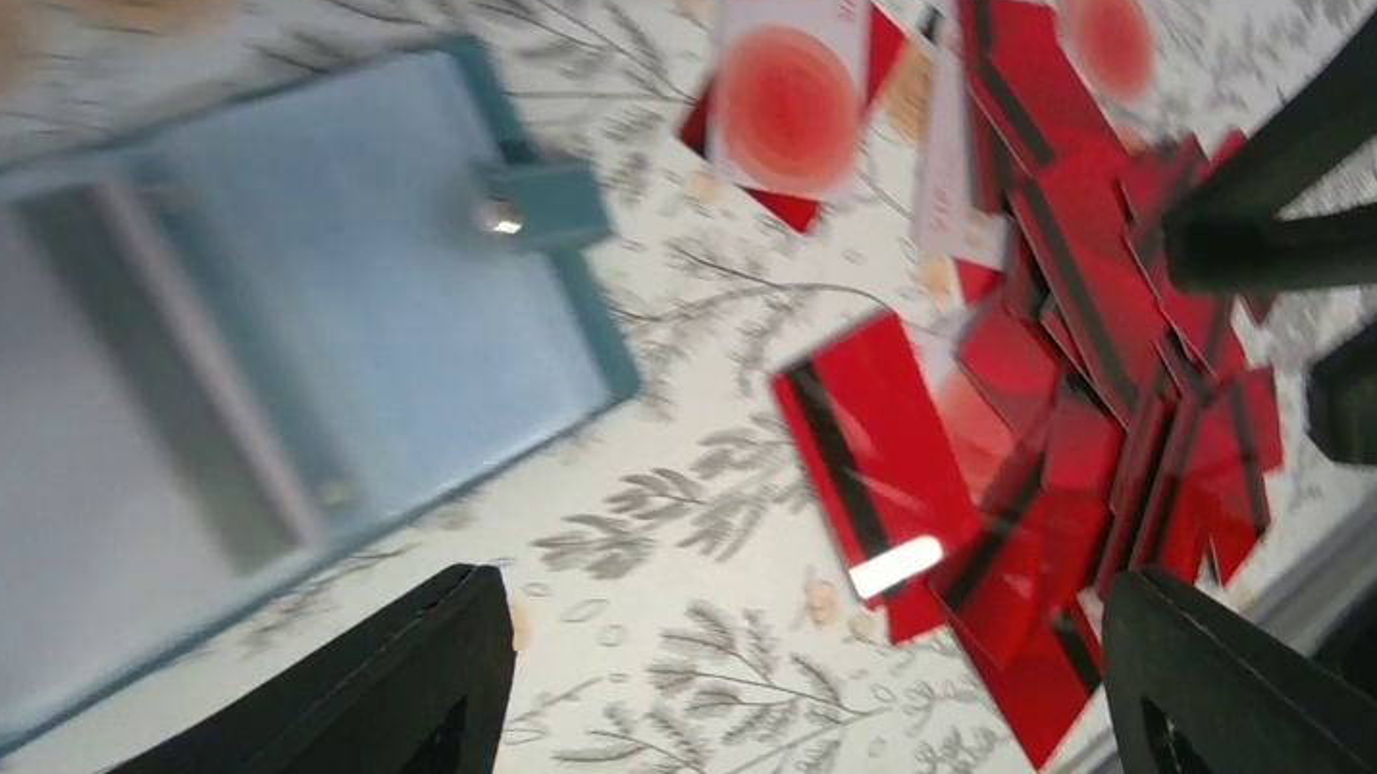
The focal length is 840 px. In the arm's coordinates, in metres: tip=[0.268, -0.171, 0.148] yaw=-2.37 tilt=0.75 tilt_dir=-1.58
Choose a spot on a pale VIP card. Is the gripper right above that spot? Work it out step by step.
Pale VIP card: pixel (794, 24)
Where the gripper would land: (512, 477)
Error right in the image ≈ 0.086 m
Error up in the image ≈ 0.137 m
Image right, in the arm's axes = (cos(yaw), sin(yaw)) = (cos(-2.37), sin(-2.37)) = (-0.717, -0.697)
Image up, in the arm's axes = (-sin(yaw), cos(yaw)) = (0.697, -0.717)
Move = error right × image right + error up × image up = 0.086 × (-0.717, -0.697) + 0.137 × (0.697, -0.717) = (0.034, -0.158) m
Goal = tip + move = (0.268, -0.171) + (0.034, -0.158) = (0.302, -0.329) m
Distance to move = √(0.034² + (-0.158)²) = 0.162 m
Lined up (within 0.02 m)? 0.162 ≥ 0.02, so no
